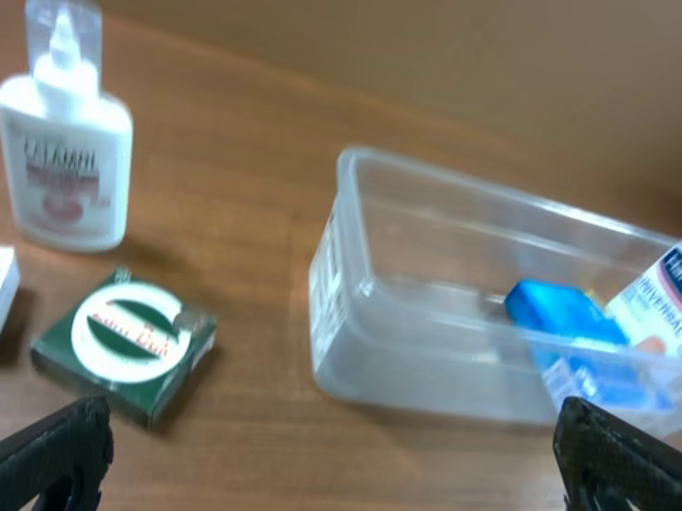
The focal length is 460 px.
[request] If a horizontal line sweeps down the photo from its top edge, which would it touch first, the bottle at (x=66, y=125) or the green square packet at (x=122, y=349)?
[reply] The bottle.
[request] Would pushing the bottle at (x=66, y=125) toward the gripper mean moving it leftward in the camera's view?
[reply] No.
